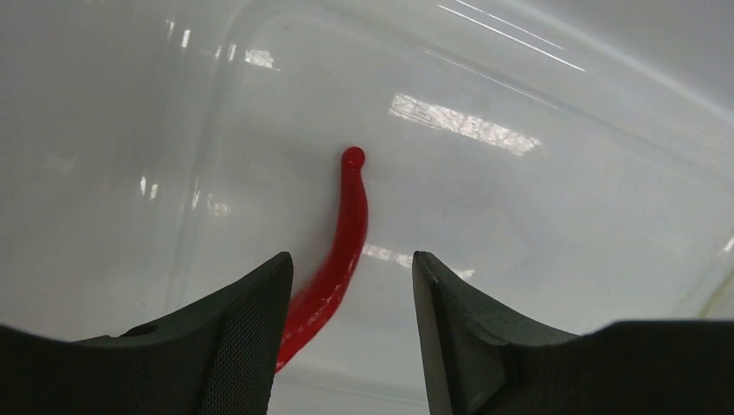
What's the distance to the chili from the camera position in inches? Just the number. Don't guess: give "null" if it isn't shown.
7
Report the depth value at pixel (654, 292). In inches, please. Just the number.
9
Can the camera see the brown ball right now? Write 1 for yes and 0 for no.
0
What is the depth value of pixel (364, 139) in inches? Just the number.
7
